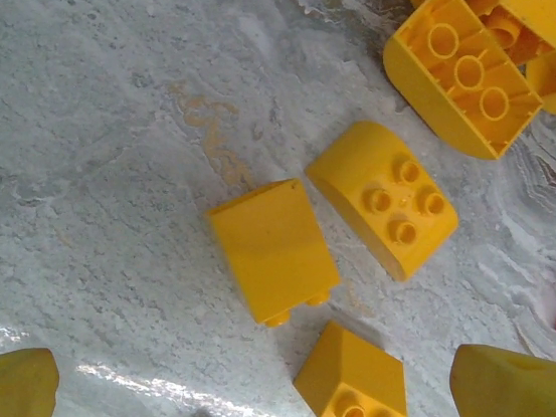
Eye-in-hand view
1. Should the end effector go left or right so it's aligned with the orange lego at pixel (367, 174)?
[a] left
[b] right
b
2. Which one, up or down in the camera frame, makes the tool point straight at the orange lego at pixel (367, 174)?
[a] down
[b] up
b
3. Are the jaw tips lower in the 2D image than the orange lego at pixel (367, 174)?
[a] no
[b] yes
b
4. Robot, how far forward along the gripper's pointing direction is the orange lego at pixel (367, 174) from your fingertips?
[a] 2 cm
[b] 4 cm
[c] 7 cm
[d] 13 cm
c
